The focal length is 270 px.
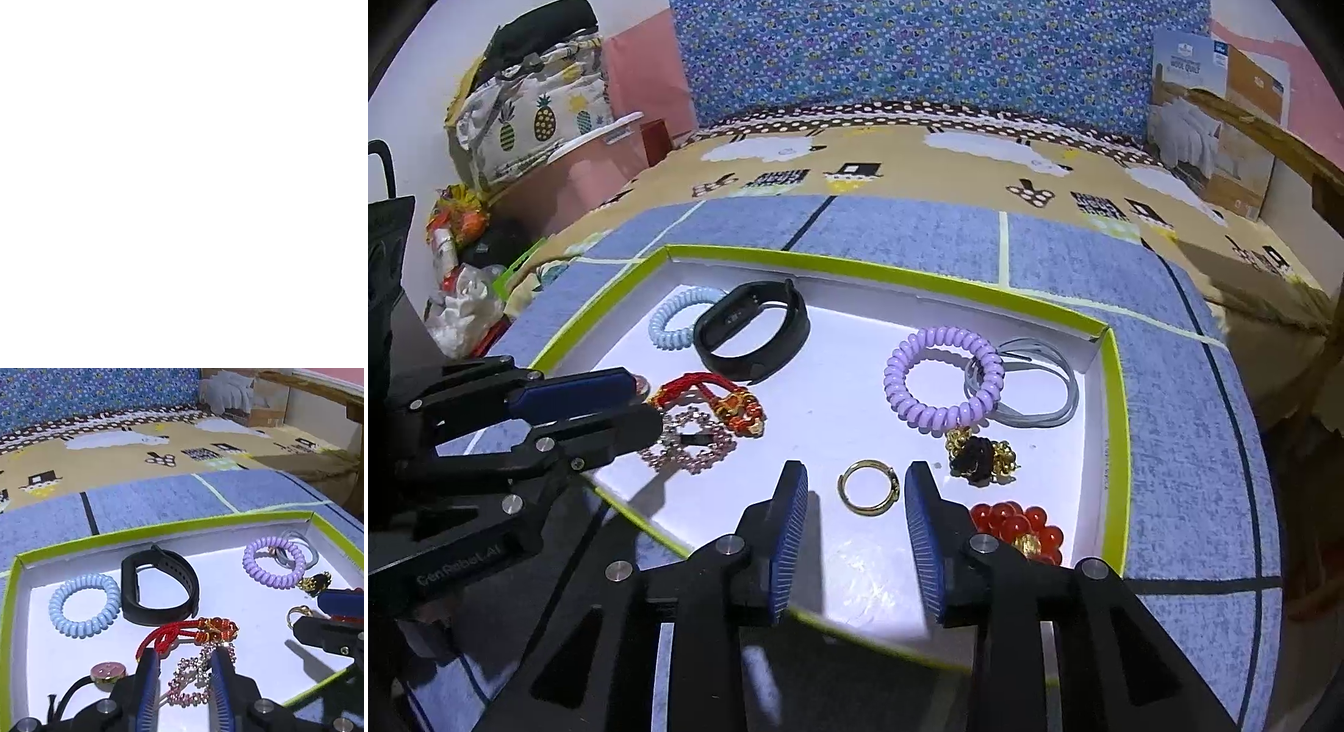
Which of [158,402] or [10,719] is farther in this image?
[158,402]

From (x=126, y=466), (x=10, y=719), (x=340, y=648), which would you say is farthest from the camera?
(x=126, y=466)

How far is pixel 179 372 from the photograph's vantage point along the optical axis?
3.981 feet

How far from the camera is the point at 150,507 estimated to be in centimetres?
29.3

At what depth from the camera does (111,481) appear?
53.3cm

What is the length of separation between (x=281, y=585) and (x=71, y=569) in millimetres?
165

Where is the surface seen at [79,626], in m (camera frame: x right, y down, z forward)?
(-0.066, 0.048, 0.157)

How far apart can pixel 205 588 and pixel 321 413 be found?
1.343m

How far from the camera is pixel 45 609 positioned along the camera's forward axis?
173 mm

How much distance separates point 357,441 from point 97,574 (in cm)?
130.1

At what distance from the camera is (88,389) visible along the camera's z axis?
41.28 inches

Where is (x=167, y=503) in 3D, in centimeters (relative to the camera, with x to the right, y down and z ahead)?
(-1.7, -5.4, 30.2)

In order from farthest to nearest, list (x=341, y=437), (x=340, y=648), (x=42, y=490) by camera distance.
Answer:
(x=341, y=437)
(x=42, y=490)
(x=340, y=648)

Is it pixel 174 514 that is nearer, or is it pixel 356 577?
pixel 356 577

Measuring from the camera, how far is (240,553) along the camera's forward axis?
23.4 cm

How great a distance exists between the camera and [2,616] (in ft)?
0.413

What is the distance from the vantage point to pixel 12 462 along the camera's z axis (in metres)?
0.686

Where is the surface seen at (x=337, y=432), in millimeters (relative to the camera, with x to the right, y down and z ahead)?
(750, -605, 1057)

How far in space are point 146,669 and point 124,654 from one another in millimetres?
59

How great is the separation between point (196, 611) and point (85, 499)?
0.693ft

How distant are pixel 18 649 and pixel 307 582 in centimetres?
21.7

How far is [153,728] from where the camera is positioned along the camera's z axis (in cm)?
11.3
